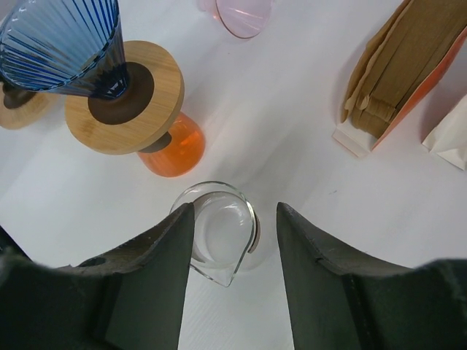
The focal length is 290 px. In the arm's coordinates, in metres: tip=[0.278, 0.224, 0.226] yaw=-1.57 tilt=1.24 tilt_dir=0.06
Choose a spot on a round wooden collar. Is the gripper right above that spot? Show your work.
Round wooden collar: pixel (127, 138)
Where the gripper would land: (268, 249)
Error right in the picture ≈ -0.110 m
Error up in the picture ≈ 0.086 m
Picture right, in the arm's axes = (cos(yaw), sin(yaw)) = (cos(-1.57), sin(-1.57)) = (0.001, -1.000)
Picture up, in the arm's axes = (-sin(yaw), cos(yaw)) = (1.000, 0.001)
Move = error right × picture right + error up × picture up = -0.110 × (0.001, -1.000) + 0.086 × (1.000, 0.001) = (0.086, 0.110) m
Target = tip + move = (0.278, 0.224) + (0.086, 0.110) = (0.364, 0.334) m
Distance to move = √(0.086² + 0.110²) = 0.140 m
Lined up (within 0.02 m)? 0.140 ≥ 0.02, so no
